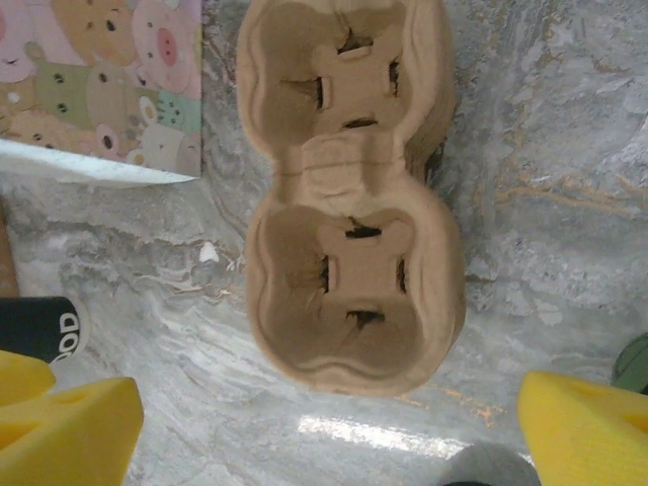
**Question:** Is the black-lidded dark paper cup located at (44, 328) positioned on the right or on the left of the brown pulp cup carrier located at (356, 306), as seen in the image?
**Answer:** left

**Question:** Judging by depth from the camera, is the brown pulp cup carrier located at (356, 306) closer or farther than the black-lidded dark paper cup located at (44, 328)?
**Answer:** closer

